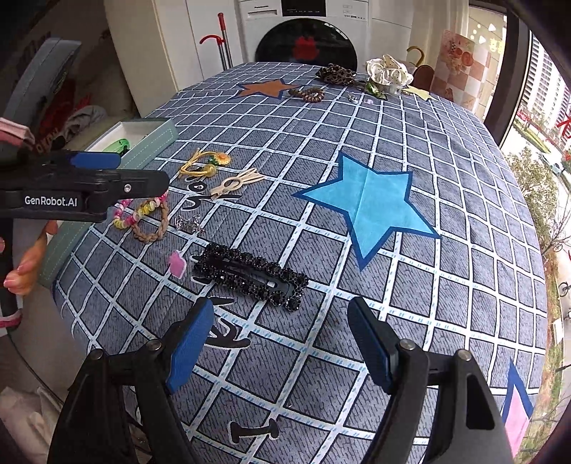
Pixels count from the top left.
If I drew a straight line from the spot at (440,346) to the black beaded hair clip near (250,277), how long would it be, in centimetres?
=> About 14.6 centimetres.
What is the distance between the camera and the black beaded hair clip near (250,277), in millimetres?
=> About 146 millimetres.
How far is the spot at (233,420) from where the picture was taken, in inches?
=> About 3.9 inches.
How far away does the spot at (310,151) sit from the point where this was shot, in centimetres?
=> About 22.5 centimetres.
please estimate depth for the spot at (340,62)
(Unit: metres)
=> About 0.745 metres.
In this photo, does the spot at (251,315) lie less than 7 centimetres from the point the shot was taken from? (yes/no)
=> No.
